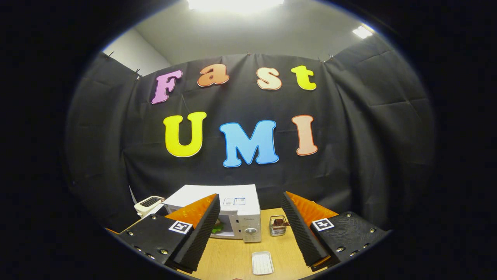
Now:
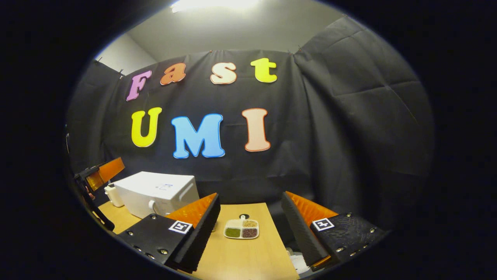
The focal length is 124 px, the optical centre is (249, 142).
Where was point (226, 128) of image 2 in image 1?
[278, 135]
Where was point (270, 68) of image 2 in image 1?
[309, 76]
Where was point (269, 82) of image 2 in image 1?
[310, 90]
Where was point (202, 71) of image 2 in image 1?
[245, 74]
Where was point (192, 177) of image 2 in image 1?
[254, 186]
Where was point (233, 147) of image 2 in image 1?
[285, 152]
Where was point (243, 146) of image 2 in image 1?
[294, 151]
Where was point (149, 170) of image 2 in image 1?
[194, 182]
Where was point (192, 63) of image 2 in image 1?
[232, 66]
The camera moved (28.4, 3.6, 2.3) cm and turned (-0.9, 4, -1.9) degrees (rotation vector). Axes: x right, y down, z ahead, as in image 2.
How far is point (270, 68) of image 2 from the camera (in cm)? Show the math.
Same point in image 1: (309, 76)
Lens distortion: too large to triangulate
Estimated depth ≈ 78.8 cm
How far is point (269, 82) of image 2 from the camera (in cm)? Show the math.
Same point in image 1: (310, 90)
Lens distortion: too large to triangulate
Estimated depth ≈ 78.9 cm
